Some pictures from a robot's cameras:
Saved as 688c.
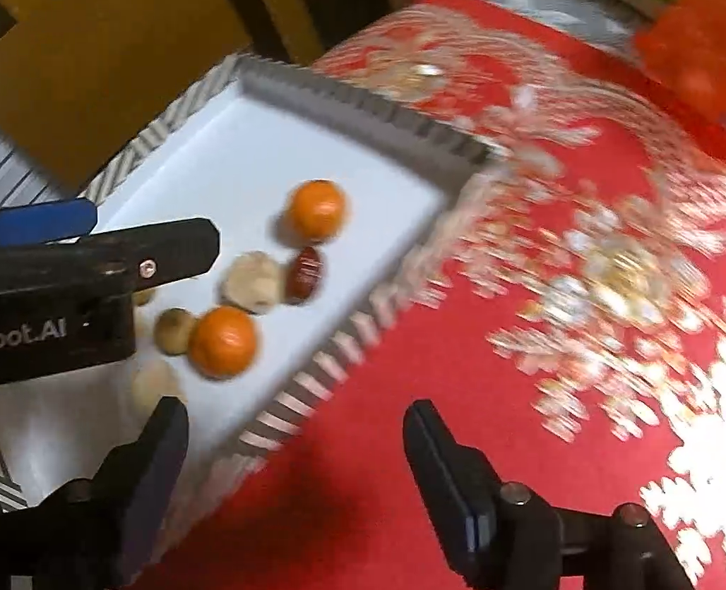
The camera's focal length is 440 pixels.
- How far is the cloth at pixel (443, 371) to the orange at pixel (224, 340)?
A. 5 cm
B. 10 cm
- B
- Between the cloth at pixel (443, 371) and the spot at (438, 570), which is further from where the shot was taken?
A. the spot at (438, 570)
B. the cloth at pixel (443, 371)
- B
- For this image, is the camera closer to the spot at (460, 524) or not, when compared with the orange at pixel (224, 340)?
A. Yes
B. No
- A
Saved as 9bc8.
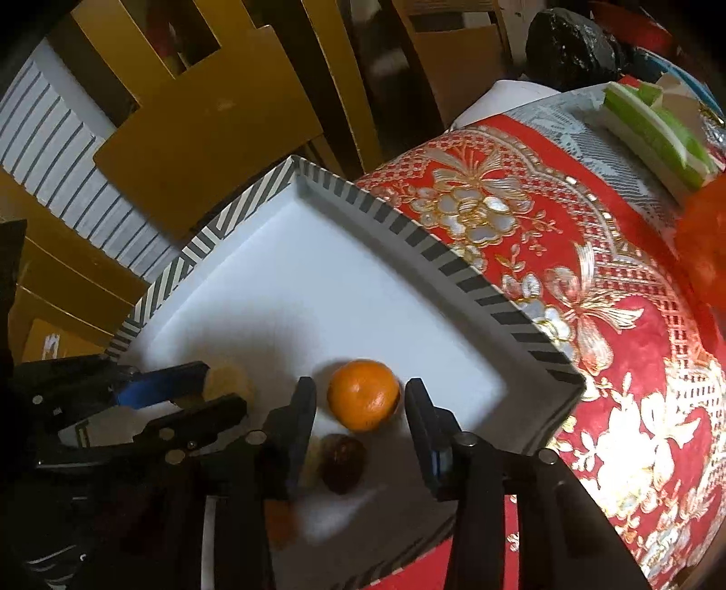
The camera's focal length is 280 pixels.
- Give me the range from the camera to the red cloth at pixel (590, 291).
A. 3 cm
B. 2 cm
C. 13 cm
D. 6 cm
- C
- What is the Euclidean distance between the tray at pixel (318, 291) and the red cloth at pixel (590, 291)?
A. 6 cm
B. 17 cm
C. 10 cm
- B
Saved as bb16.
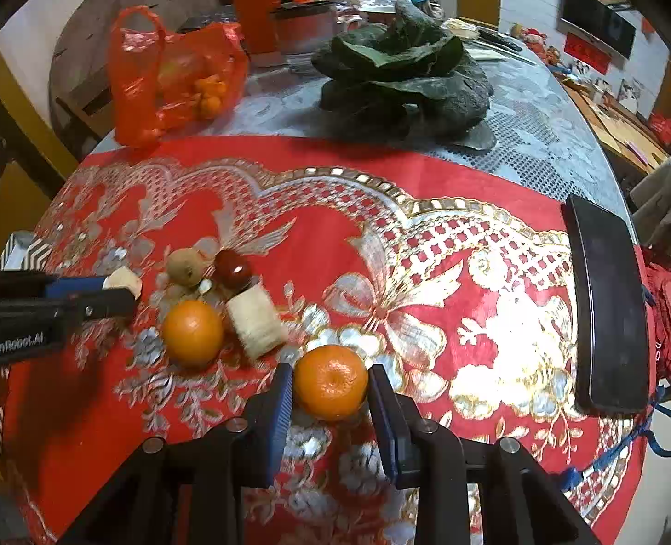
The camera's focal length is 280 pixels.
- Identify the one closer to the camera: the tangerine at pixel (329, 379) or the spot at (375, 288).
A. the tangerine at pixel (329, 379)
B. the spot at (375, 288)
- A
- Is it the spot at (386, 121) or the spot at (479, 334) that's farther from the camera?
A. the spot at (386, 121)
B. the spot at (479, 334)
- A
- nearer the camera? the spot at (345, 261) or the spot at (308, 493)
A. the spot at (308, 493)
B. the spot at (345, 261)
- A
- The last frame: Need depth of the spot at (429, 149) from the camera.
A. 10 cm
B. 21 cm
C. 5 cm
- B
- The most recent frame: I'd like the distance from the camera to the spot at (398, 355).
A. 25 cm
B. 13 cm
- B
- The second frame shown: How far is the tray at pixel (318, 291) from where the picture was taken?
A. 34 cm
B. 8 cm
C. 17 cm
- C
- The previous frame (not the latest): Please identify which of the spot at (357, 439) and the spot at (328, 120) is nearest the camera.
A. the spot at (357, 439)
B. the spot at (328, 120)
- A
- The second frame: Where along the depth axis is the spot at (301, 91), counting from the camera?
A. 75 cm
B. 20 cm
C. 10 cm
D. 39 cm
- D
